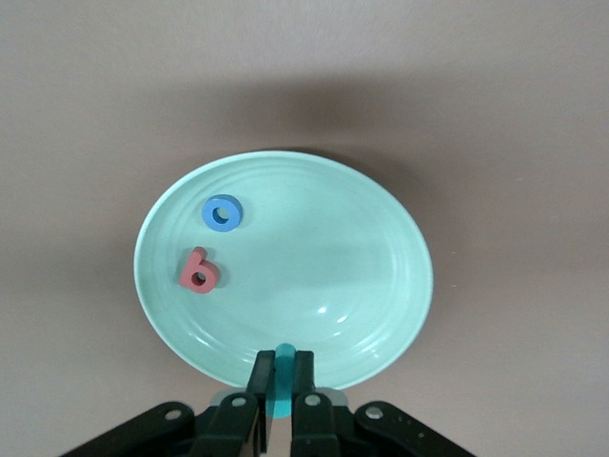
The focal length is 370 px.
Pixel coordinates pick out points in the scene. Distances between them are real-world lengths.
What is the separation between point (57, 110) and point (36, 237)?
0.322 feet

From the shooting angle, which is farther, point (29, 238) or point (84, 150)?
point (29, 238)

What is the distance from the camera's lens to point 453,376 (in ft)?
1.029

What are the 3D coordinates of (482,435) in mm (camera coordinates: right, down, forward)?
(168, 194, 350)

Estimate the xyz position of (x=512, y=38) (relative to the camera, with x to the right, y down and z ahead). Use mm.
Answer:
(110, -104, 195)

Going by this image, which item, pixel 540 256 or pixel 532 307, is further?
pixel 532 307

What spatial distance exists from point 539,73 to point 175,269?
25.6cm

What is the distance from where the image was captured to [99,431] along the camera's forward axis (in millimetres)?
366

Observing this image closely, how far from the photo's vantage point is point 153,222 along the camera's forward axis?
228mm

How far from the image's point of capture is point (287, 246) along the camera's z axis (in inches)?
10.03

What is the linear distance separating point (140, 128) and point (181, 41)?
57mm

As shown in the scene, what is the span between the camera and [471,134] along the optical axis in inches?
8.63

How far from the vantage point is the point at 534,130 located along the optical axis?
0.217 m

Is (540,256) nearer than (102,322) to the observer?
Yes

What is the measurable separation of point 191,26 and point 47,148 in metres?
0.122

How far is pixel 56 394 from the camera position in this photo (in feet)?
1.121

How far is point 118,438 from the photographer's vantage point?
0.098 metres

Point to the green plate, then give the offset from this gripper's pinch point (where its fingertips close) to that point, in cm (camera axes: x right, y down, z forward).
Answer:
[324, 247], offset (2.2, -5.2, 8.9)
